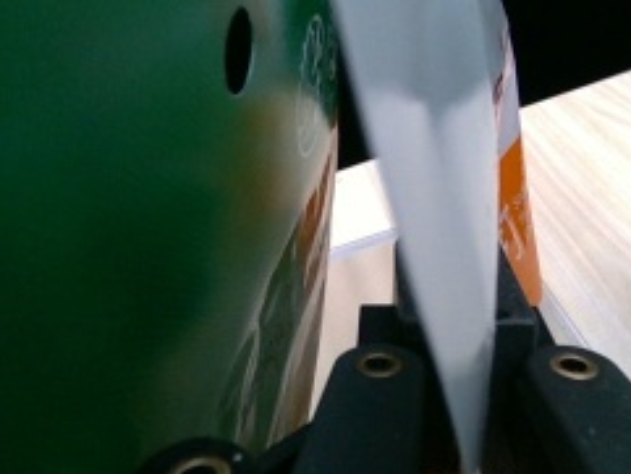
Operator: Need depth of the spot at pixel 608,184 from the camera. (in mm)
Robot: 307 mm.
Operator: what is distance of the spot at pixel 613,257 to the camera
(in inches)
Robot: 10.8 in.
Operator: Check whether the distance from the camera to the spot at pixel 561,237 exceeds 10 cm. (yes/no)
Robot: Yes.
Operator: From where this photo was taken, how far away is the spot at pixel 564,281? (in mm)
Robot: 272 mm.
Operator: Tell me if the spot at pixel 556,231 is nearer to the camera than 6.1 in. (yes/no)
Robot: No.
